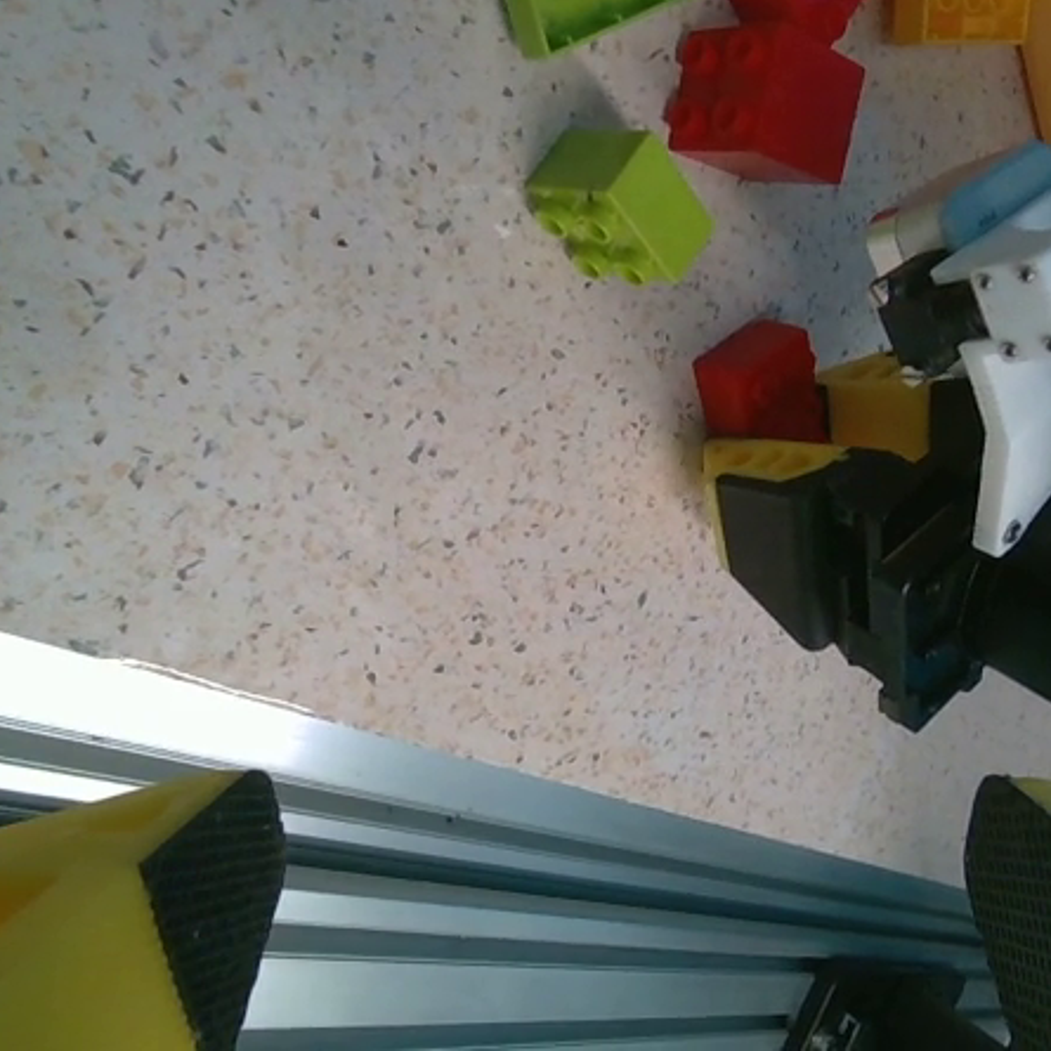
Operator: For a two-finger grasp, how wide is the small green brick at x=608, y=190, in meters?
Robot: About 0.05 metres
